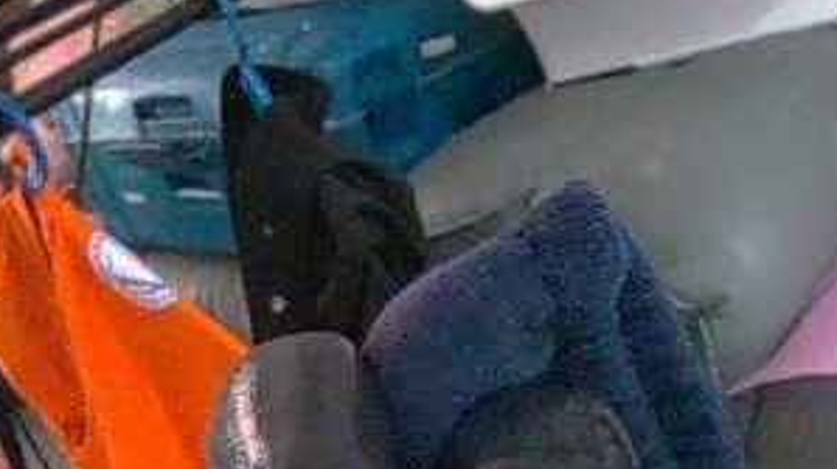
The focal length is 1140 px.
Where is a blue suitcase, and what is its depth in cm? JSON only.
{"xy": [414, 65], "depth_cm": 117.6}
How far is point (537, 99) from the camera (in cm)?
113.1
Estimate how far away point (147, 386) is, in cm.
74.9
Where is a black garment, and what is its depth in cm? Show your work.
Location: (327, 220)
Edges: (234, 216), (409, 187)
Span in the image = √((409 - 234)² + (216 - 187)²) = 177 px
True span ≈ 13.3 cm
Distance = focal length · true span / span in the image = 1140 · 13.3 / 177 = 85.7 cm
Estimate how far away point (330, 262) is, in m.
0.812
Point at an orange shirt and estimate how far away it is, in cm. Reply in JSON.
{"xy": [122, 366], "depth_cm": 74.4}
